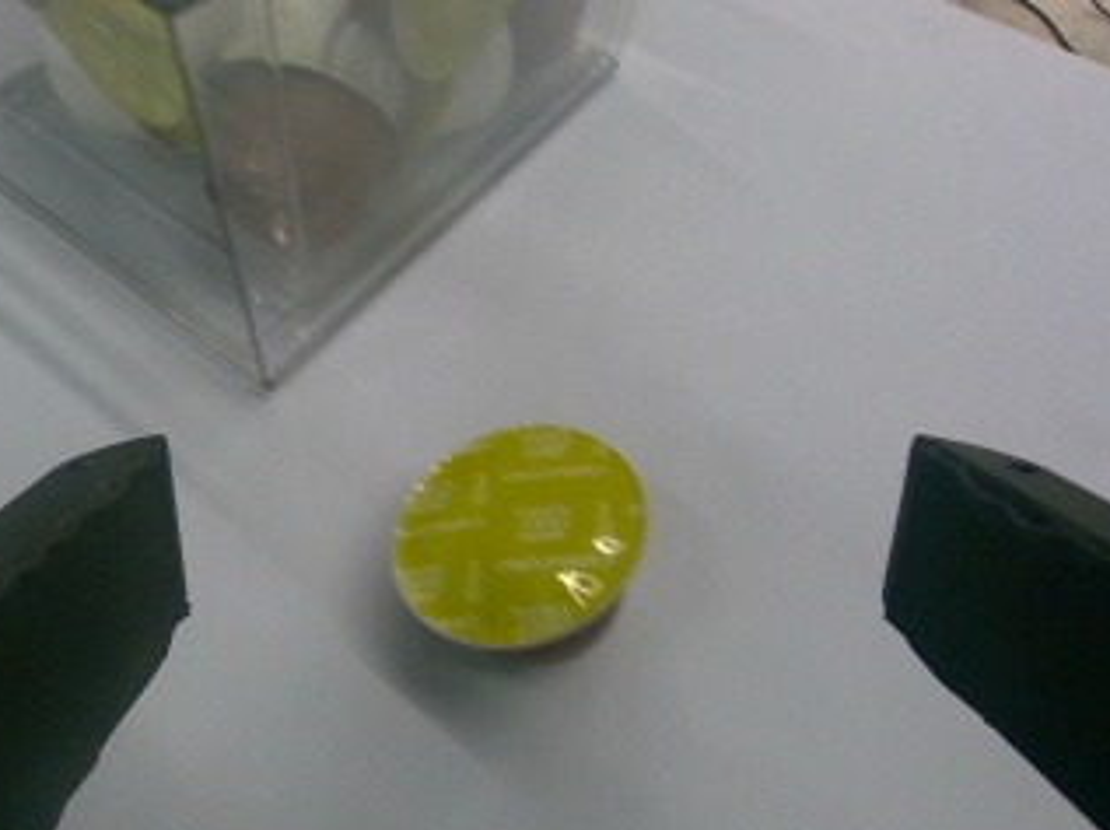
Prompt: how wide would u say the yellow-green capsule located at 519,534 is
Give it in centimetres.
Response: 5.2 cm.

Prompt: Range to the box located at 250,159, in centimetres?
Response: 14.6 cm.

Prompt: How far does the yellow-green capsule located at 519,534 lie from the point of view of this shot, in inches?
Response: 6.1 in.

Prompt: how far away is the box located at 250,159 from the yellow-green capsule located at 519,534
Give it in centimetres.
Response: 9.1 cm.

